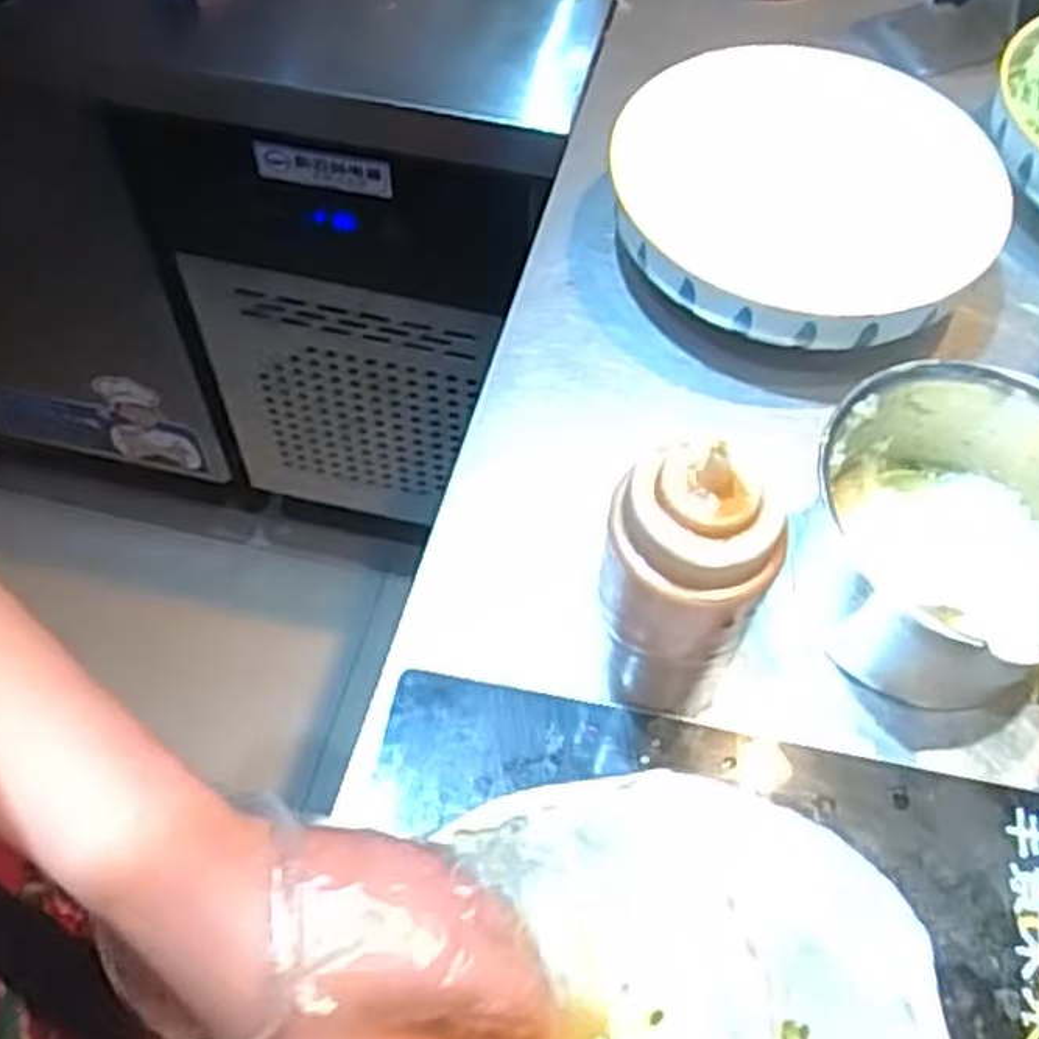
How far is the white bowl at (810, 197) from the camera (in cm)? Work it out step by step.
Endpoints: (613, 197), (1012, 197)
Physical size ≈ 24.3 cm
Size in pixels = 1012 − 613 = 399 px
Focal length ≈ 1060 px
Depth = focal length × physical size / size in pixels = 1060 × 24.3 / 399 = 64.6 cm
